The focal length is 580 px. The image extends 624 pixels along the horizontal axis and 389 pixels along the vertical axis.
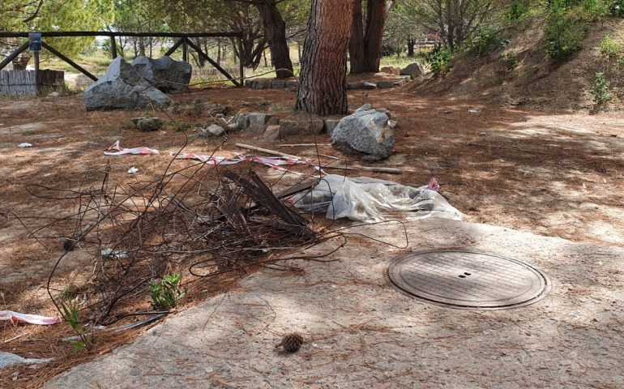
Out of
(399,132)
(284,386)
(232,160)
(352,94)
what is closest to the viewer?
(284,386)

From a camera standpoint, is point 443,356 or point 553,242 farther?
point 553,242

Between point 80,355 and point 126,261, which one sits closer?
point 80,355

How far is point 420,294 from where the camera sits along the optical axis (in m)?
3.26

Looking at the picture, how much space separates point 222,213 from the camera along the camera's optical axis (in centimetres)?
432

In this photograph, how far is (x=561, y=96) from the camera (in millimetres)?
11148

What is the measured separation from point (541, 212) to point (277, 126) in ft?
14.6

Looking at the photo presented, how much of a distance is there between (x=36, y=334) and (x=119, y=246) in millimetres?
1119

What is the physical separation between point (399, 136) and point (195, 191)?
3.59 meters

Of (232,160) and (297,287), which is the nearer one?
(297,287)

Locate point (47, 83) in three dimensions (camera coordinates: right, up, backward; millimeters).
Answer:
(-6894, 2882, -14992)

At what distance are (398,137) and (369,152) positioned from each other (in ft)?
4.22

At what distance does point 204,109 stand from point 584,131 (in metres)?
6.73

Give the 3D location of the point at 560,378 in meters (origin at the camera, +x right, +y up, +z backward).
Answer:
(1.04, -0.77, -2.41)

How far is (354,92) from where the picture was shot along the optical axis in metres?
14.6

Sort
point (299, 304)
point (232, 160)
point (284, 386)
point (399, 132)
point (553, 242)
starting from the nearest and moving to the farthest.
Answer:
point (284, 386) < point (299, 304) < point (553, 242) < point (232, 160) < point (399, 132)

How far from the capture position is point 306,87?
9.43 meters

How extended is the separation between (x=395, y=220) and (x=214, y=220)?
1474mm

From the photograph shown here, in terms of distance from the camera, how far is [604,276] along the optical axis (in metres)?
3.50

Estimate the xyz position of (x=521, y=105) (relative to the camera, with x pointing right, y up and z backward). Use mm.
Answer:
(4124, 1747, -11328)

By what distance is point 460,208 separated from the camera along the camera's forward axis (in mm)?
5355

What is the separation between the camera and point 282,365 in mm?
2531

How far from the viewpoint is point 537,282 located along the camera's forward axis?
3.43m
